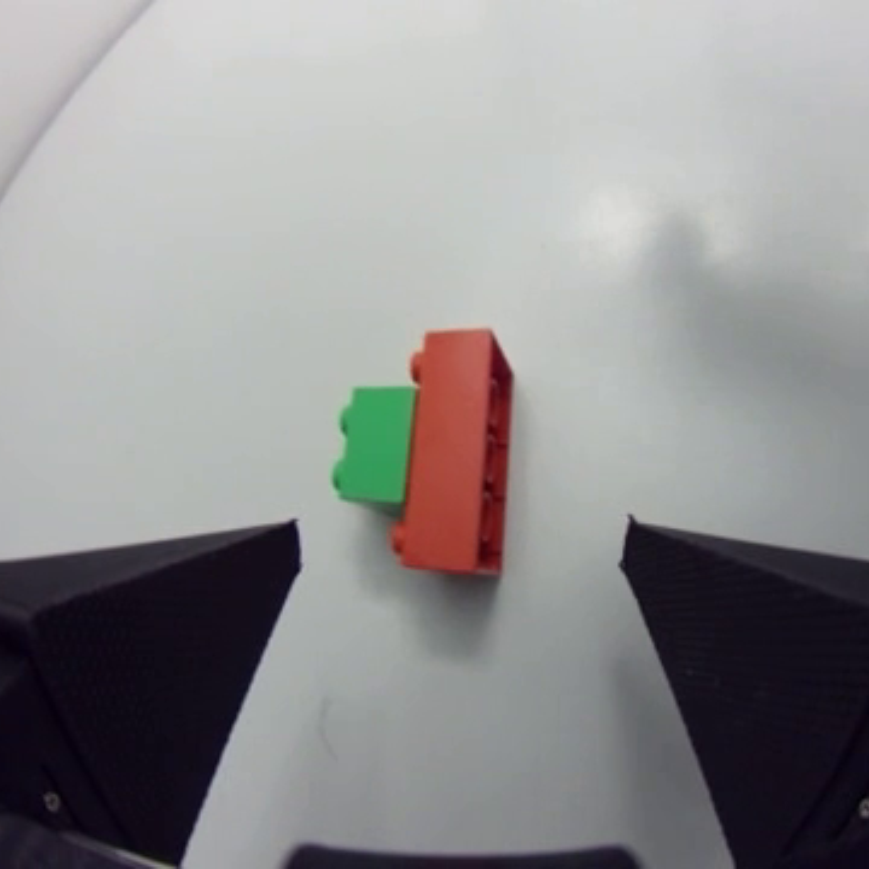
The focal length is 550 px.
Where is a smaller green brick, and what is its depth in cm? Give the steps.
Location: (377, 413)
Endpoints: (367, 502), (380, 386)
Size in the image = sqrt((380 - 367)^2 + (502 - 386)^2) = 117 px
Physical size ≈ 3.1 cm
Distance = focal length * physical size / size in the image = 550 * 3.1 / 117 = 14.6 cm
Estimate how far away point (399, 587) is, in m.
0.160
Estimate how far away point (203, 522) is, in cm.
18.8
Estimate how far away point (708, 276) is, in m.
0.165
